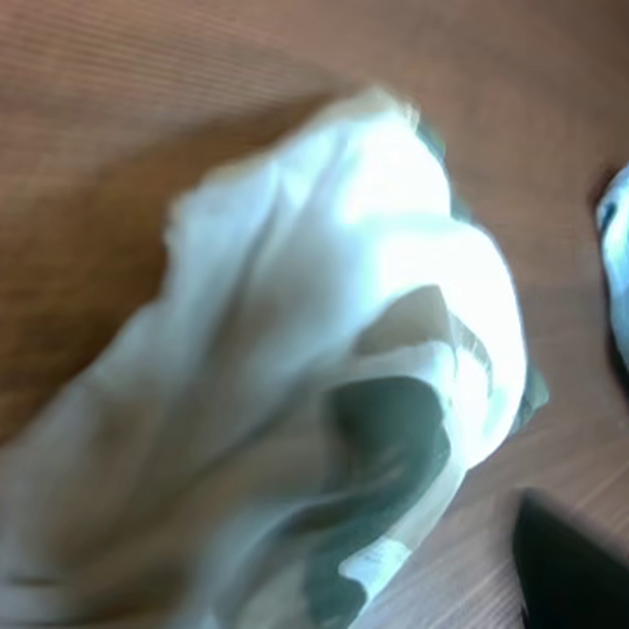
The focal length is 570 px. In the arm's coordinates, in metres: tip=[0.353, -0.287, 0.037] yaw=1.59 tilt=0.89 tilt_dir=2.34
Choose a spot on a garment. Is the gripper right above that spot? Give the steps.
Garment: at (292, 385)
Spot straight below the gripper: (199, 491)
Gap right in the picture ≈ 0.018 m
Gap up in the picture ≈ 0.021 m
Picture right, in the arm's axes = (cos(yaw), sin(yaw)) = (cos(1.59), sin(1.59)) = (-0.019, 1.000)
Picture up, in the arm's axes = (-sin(yaw), cos(yaw)) = (-1.000, -0.019)
Move = gap right × picture right + gap up × picture up = 0.018 × (-0.019, 1.000) + 0.021 × (-1.000, -0.019) = (-0.021, 0.018) m
Target = tip + move = (0.353, -0.287) + (-0.021, 0.018) = (0.332, -0.269) m
Distance to move = √((-0.021)² + 0.018²) = 0.028 m
Lined up (within 0.02 m)? 0.028 ≥ 0.02, so no
